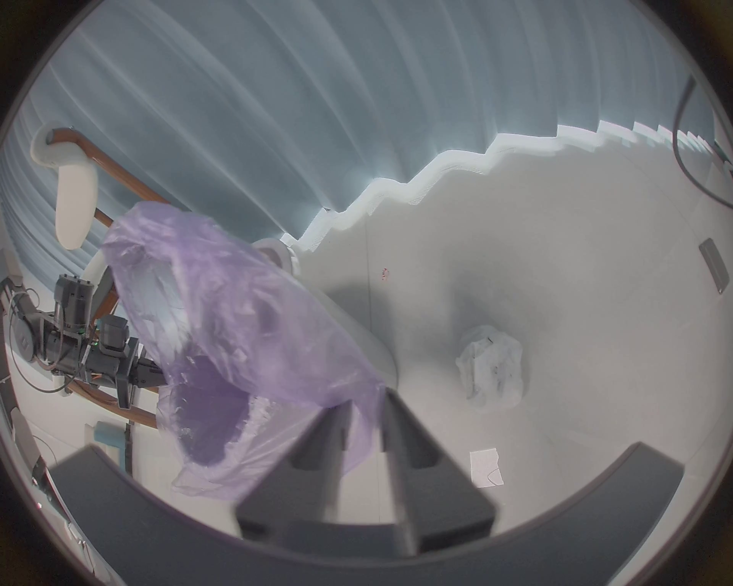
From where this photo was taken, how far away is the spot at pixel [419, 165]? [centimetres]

45.5 cm

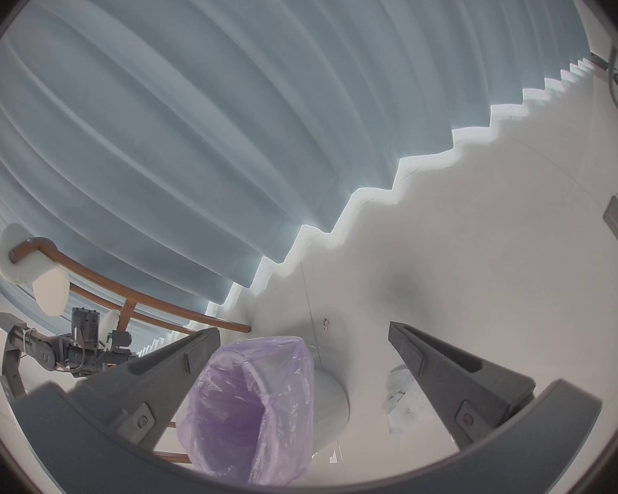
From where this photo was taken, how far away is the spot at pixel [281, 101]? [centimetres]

33.6 cm

